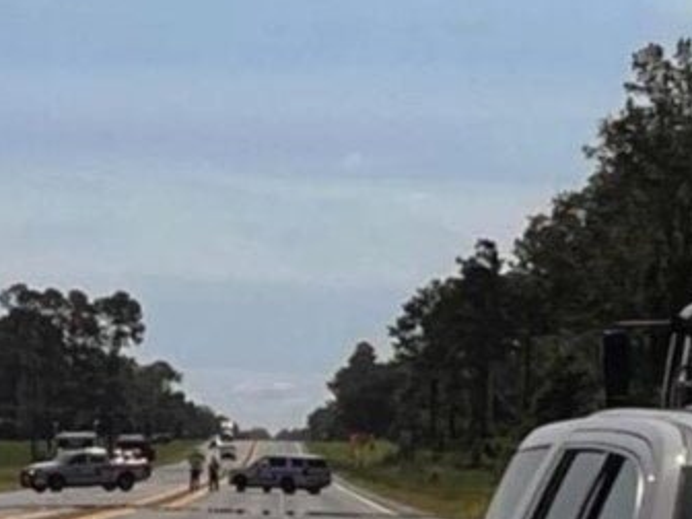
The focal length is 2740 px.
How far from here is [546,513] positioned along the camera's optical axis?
782cm

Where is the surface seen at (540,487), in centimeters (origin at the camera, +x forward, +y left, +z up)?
(798, -56, -66)

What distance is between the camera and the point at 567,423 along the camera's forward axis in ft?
27.2

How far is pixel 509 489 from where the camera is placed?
8.63 meters

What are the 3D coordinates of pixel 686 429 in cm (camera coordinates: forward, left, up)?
(687, -85, -42)

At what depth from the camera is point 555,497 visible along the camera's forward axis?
779cm

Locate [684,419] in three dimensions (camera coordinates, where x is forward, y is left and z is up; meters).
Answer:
(7.11, -0.87, -0.41)

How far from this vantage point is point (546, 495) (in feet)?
25.8

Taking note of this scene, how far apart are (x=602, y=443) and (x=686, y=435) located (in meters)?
0.66

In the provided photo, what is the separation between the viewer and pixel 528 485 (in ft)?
27.1

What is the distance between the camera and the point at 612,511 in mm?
7005

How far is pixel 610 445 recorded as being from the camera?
730 cm

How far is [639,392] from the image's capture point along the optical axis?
163ft
